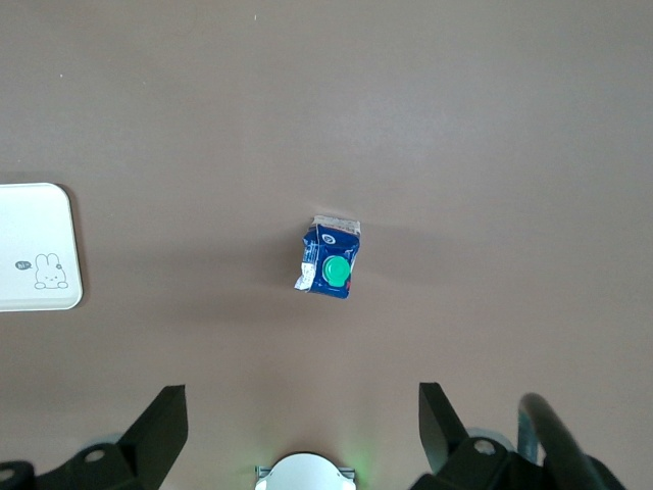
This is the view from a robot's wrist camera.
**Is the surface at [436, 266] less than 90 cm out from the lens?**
Yes.

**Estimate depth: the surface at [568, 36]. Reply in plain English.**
The photo places the surface at [568, 36] at a depth of 59.0 cm.

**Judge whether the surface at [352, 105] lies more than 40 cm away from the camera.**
Yes.

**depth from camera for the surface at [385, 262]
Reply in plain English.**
The distance between the camera and the surface at [385, 262] comes out to 66.2 cm.

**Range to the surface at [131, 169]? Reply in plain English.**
Measured from the camera, the surface at [131, 169] is 65.0 cm away.

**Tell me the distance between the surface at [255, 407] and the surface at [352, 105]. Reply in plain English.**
From the surface at [255, 407] to the surface at [352, 105] it is 55.3 cm.

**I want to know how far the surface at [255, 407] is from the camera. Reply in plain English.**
The range from the camera to the surface at [255, 407] is 71.9 cm.

